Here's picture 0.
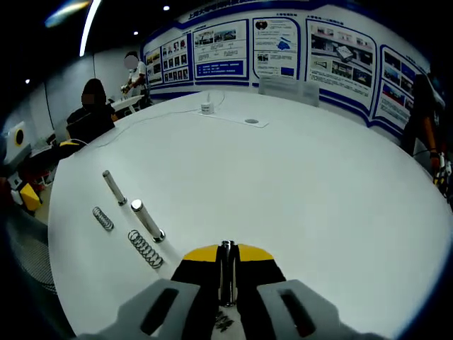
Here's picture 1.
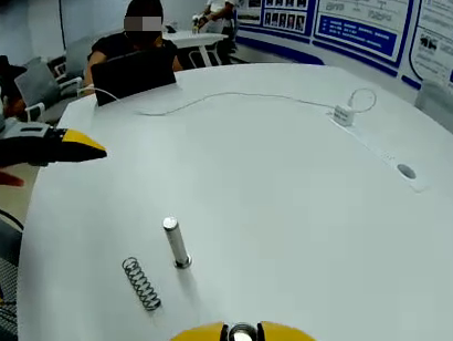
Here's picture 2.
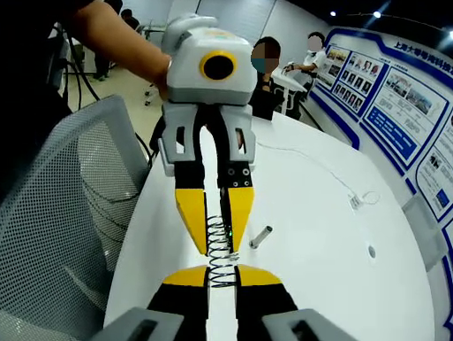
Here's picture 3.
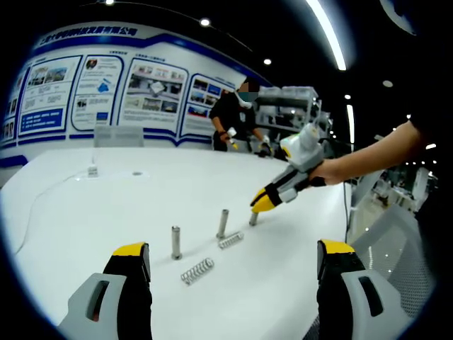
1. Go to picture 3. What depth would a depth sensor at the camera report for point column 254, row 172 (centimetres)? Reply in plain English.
Its depth is about 81.7cm.
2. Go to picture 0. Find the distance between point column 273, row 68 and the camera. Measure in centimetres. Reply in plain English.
Its depth is about 160.1cm.
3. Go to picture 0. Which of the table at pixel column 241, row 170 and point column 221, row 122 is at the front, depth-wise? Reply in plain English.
The table at pixel column 241, row 170 is the nearer one.
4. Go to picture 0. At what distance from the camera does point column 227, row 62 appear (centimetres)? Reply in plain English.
I'd say 189.5cm.
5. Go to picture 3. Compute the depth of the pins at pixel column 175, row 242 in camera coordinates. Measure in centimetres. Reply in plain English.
Maybe 17.9cm.
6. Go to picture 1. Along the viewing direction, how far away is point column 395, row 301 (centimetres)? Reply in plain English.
It's 15.2cm away.
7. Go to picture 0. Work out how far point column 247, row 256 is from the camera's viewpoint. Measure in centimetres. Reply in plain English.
The camera is 8.2cm from point column 247, row 256.
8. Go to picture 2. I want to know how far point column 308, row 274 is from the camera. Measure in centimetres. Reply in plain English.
Its depth is about 28.2cm.
